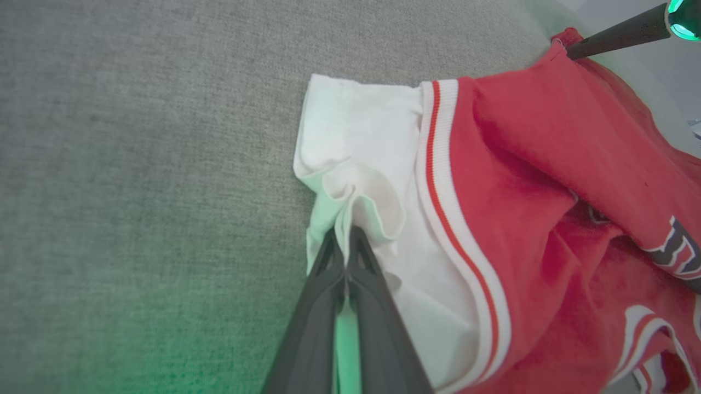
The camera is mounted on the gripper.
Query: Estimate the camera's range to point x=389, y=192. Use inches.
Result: 3.9 inches
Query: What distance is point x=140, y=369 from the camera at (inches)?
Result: 2.8 inches
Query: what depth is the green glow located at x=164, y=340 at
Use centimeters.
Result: 7.5 centimeters
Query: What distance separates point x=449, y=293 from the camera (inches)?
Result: 3.8 inches
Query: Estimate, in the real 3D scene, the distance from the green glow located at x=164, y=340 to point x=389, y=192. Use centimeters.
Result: 8.4 centimeters
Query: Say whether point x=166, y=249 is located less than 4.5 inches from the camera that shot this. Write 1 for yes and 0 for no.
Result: 1
